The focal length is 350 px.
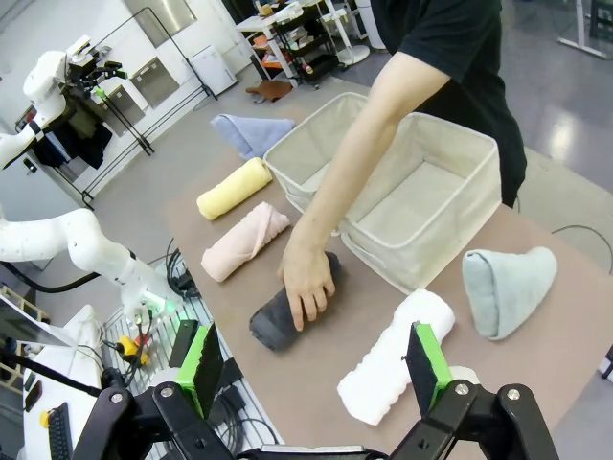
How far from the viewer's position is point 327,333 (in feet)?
2.030

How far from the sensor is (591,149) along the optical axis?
148.2cm

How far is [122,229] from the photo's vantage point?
9.869 ft

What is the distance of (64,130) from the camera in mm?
3016

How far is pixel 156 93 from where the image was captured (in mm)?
3664

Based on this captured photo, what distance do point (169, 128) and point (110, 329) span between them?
352.8cm

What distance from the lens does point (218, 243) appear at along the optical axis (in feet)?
2.538

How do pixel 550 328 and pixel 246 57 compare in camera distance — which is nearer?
pixel 550 328

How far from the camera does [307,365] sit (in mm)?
596

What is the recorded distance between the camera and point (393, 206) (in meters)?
0.721

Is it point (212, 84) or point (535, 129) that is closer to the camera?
point (535, 129)

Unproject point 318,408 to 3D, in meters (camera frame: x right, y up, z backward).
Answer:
(0.019, -0.286, -0.539)

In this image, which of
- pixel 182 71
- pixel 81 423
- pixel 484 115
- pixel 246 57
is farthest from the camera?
pixel 246 57

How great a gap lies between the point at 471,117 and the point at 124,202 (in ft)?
11.431

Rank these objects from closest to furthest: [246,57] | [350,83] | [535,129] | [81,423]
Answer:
[81,423]
[535,129]
[350,83]
[246,57]

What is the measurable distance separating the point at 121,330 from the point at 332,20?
3.145m

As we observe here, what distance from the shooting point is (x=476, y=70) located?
585 mm

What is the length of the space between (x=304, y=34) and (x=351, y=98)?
102.25 inches

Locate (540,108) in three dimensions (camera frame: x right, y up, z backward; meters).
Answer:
(1.537, 0.855, -1.811)

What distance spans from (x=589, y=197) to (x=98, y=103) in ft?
14.811

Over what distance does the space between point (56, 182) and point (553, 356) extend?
4535mm

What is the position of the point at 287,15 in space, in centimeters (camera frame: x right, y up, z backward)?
(-16.8, 196.0, -262.6)

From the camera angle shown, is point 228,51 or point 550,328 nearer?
point 550,328
